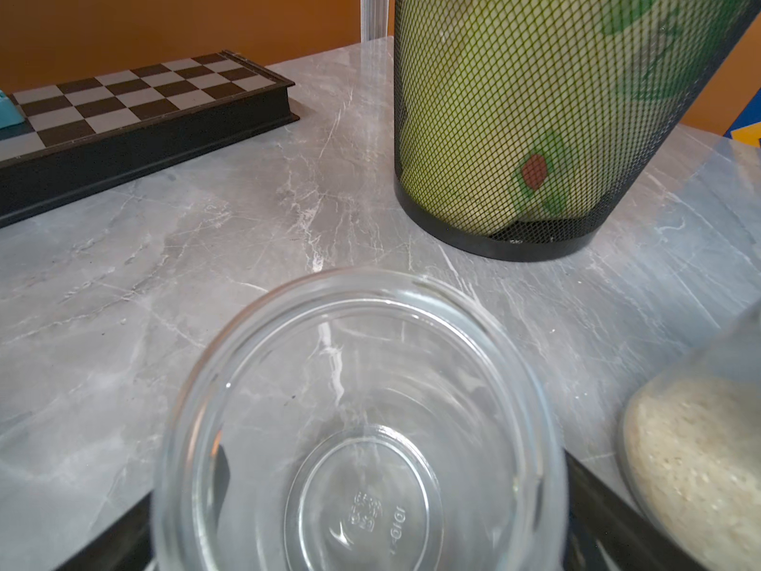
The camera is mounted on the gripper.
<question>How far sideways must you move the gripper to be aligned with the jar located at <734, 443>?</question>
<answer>4.6 in to the right.</answer>
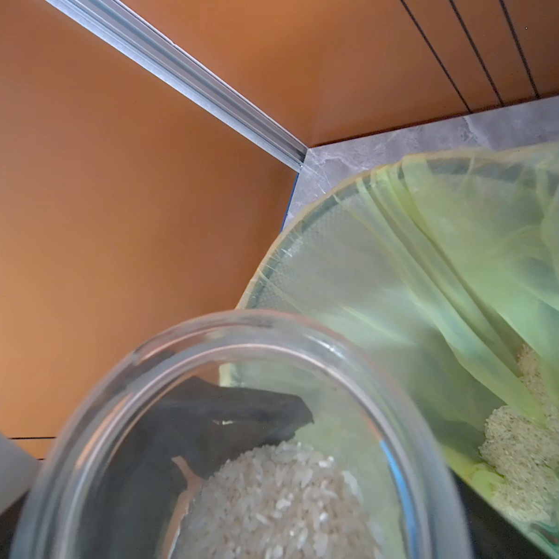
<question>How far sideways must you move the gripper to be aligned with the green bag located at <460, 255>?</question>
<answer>4.7 in to the right.</answer>
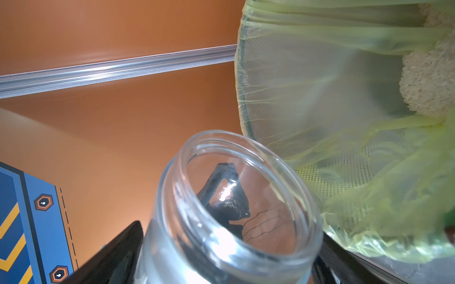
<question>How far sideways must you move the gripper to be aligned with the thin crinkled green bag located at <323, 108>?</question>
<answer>6.0 in to the right.</answer>
